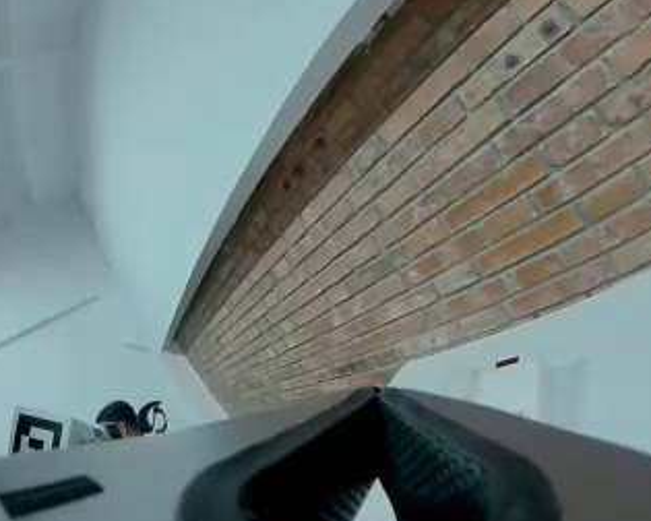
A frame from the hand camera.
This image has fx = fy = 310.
the depth at the surface at (528, 290)? Answer in m.
Around 0.540 m
in the picture how much farther away the surface at (484, 311) is than the surface at (468, 65)
Answer in m.
Around 0.181 m
Please identify which of the surface at (234, 234) and the surface at (612, 87) is nearest the camera.
The surface at (612, 87)
what depth is the surface at (164, 19) at
Answer in m.
Around 0.764 m
